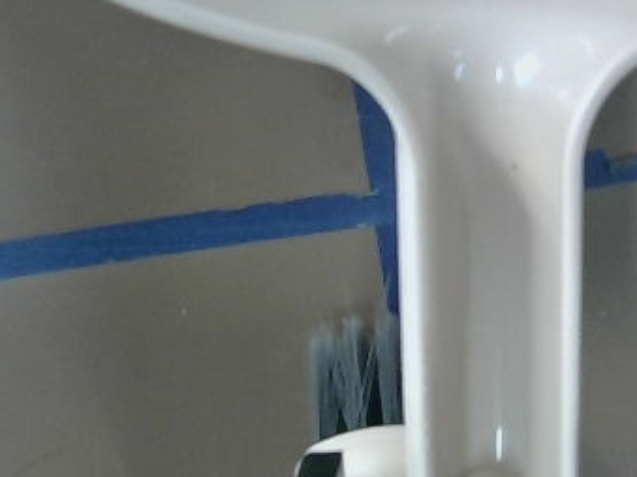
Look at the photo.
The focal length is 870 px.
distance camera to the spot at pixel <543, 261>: 14.7 cm
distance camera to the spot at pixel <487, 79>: 14.9 cm
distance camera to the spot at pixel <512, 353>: 15.1 cm
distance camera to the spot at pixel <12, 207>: 21.6 cm
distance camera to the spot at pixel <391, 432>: 20.2 cm
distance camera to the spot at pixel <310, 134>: 20.8 cm
